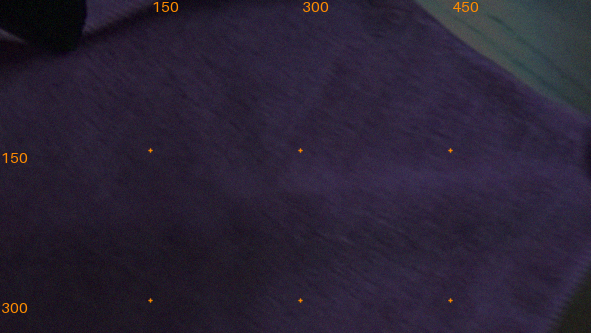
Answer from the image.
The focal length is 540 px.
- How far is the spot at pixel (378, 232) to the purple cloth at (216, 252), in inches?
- roughly 2.5 inches
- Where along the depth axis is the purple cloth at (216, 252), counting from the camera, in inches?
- Its depth is about 8.0 inches.
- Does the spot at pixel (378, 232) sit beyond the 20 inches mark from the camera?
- No.
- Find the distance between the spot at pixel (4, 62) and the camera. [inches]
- Roughly 8.1 inches from the viewpoint.
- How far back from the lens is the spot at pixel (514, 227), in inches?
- I'd estimate 8.5 inches.
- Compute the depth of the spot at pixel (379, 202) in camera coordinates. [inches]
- The depth is 8.3 inches.
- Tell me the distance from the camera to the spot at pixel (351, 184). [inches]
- 8.3 inches.
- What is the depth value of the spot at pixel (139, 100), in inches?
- Its depth is about 8.2 inches.
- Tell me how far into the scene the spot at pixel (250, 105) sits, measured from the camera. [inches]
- 8.4 inches from the camera.
